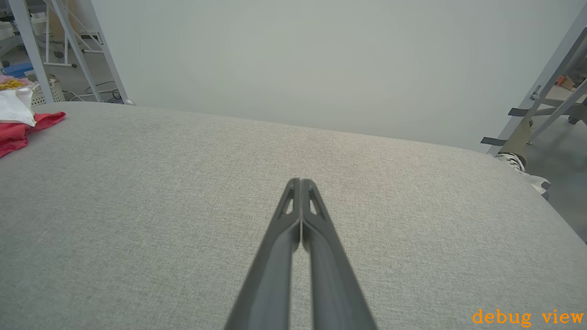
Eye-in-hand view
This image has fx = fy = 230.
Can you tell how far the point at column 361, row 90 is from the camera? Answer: In this image, the depth of the point at column 361, row 90 is roughly 59.7 centimetres.
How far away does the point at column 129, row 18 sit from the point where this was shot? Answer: The distance from the camera to the point at column 129, row 18 is 59.9 centimetres.
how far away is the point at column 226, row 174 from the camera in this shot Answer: From the lens, the point at column 226, row 174 is about 31.0 centimetres away.
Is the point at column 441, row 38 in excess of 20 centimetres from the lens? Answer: Yes.
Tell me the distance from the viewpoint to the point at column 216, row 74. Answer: The point at column 216, row 74 has a depth from the camera of 65.2 centimetres.
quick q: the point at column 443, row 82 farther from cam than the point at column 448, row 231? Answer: Yes.
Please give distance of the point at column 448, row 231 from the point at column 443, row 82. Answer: The real-world distance between the point at column 448, row 231 and the point at column 443, row 82 is approximately 43.6 centimetres.
